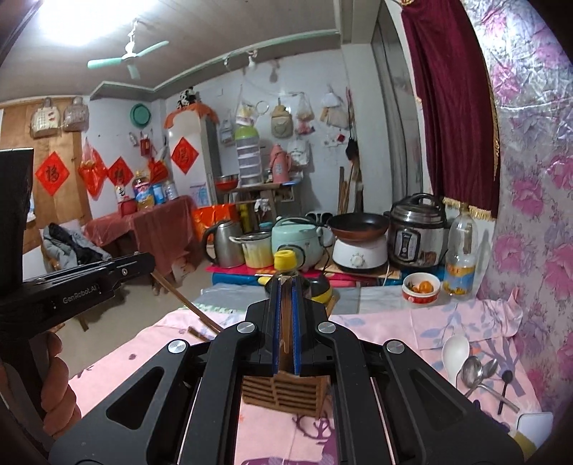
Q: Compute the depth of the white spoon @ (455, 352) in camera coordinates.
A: About 0.30 m
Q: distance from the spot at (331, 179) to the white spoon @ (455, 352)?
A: About 2.16 m
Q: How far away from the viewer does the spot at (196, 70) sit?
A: About 1.86 m
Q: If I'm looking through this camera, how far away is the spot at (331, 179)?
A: About 2.30 m
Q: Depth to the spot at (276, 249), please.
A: About 0.91 m
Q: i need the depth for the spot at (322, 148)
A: About 2.22 m
